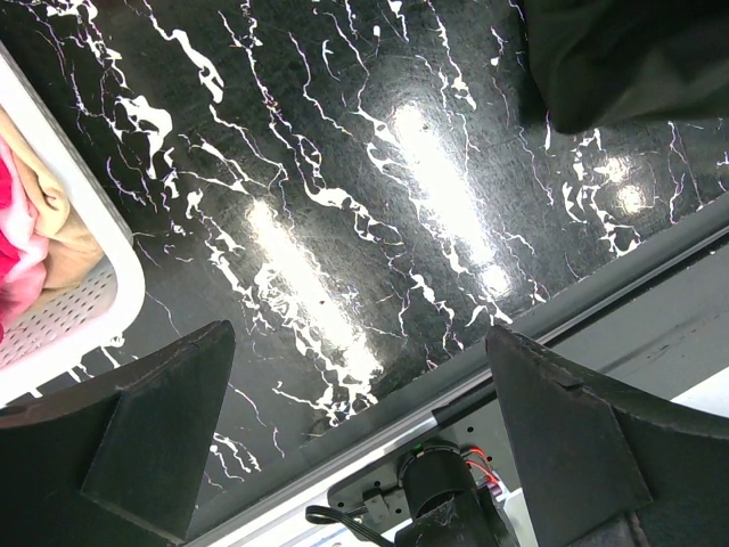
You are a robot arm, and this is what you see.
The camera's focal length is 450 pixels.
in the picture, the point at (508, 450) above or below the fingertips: below
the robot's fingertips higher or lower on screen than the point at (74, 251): lower
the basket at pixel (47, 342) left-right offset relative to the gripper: 183 millimetres left
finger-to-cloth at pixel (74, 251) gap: 224 millimetres
